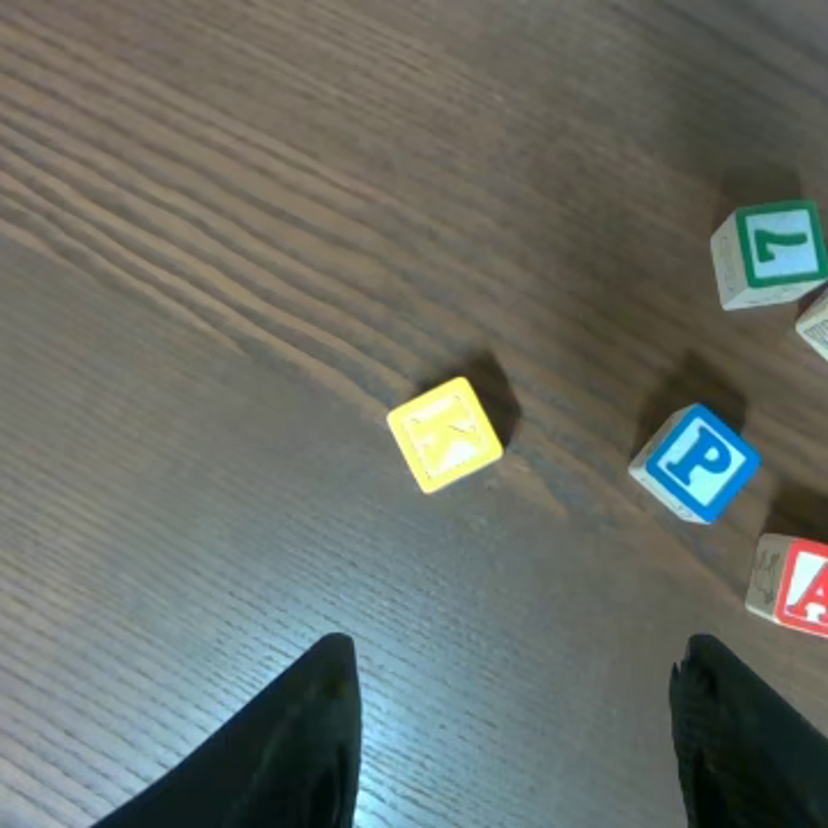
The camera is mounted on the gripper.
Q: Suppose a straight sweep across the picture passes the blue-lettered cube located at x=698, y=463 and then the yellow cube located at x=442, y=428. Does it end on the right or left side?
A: left
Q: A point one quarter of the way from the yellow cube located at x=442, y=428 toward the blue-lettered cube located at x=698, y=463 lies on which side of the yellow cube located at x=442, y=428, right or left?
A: right
